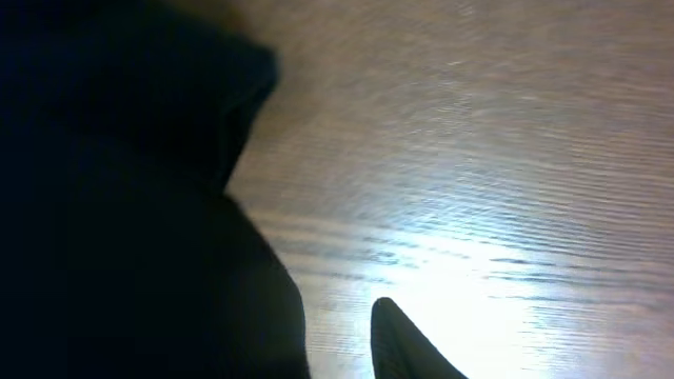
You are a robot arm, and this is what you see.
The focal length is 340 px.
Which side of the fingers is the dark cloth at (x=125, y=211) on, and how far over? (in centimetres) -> Around 6.9 centimetres to the left.
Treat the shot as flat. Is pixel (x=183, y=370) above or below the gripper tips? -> In the shot, pixel (x=183, y=370) is below the gripper tips.
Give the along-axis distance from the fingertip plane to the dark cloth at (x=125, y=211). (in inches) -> About 1.1 inches, forward only.
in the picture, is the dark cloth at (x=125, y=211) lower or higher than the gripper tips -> In the picture, the dark cloth at (x=125, y=211) appears higher than the gripper tips.
